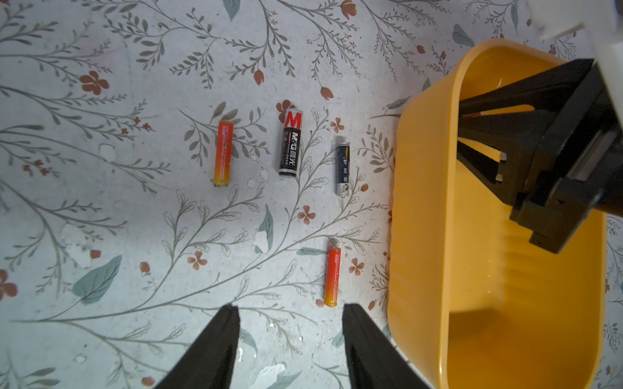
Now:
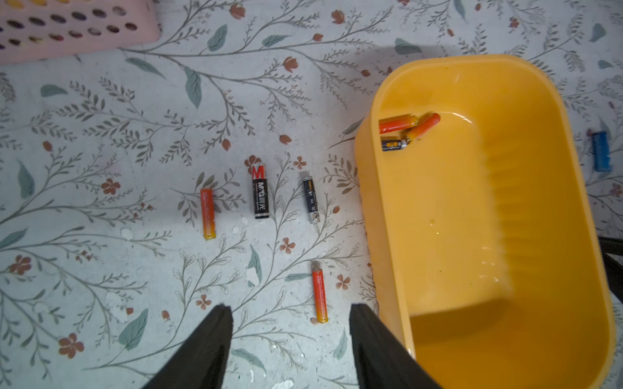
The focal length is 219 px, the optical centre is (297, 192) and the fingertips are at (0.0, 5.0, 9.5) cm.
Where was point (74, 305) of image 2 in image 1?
[10, 232]
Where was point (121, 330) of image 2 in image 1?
[78, 277]
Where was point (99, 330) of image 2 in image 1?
[45, 272]
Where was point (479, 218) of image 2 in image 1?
[491, 229]
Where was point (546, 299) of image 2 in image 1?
[535, 315]
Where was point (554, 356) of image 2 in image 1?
[542, 370]
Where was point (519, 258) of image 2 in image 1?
[518, 273]
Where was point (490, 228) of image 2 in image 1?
[496, 240]
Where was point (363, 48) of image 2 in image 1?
[424, 21]
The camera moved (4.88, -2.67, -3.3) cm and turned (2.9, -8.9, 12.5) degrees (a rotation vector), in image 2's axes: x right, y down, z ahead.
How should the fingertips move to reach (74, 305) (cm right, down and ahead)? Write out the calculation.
In image 1: (10, 232)
Lens distortion: small
Corrected for the turn = (10, 232) rotated by (-2.9, 8.9, -12.5) degrees = (97, 285)
Disparity in x = 97 - 74 = 23 px
Pixels from centre = 97 - 297 = -200 px
Depth = (focal length · move right - pixels from centre · move ahead) / disparity = (219 · 4.88 - (-200) · (-3.3)) / 23 = (1068.72 - 660) / 23 = 408.72 / 23 = 17.8 cm
Right of the camera ≈ -18.2 cm
Down from the camera ≈ 8.7 cm
From the fingertips = (right, down, depth) - fingertips = (-18.2, 8.7, 17.8) - (0.0, 5.0, 9.5) = (-18.2, 3.7, 8.3) cm
Between the fingers? no
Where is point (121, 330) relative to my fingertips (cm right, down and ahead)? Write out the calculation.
In image 1: (78, 277)
Lens distortion: small
Corrected for the turn = (78, 277) rotated by (-2.9, 8.9, -12.5) degrees = (154, 317)
Disparity in x = 154 - 121 = 33 px
Pixels from centre = 154 - 297 = -143 px
Depth = (focal length · move right - pixels from centre · move ahead) / disparity = (219 · 4.88 - (-143) · (-3.3)) / 33 = (1068.72 - 471.9) / 33 = 596.82 / 33 = 18.1 cm
Right of the camera ≈ -14.5 cm
Down from the camera ≈ 10.8 cm
From the fingertips = (right, down, depth) - fingertips = (-14.5, 10.8, 18.1) - (0.0, 5.0, 9.5) = (-14.5, 5.8, 8.6) cm
Between the fingers? no
